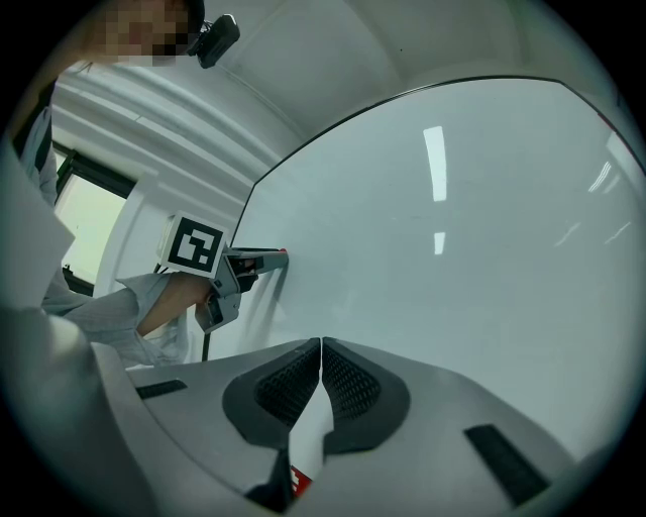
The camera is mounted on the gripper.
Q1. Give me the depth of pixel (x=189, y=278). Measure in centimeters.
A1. Approx. 16 centimeters

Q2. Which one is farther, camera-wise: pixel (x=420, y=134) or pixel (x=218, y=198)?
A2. Pixel (x=218, y=198)

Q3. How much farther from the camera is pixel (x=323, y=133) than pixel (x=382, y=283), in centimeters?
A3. Approx. 24 centimeters

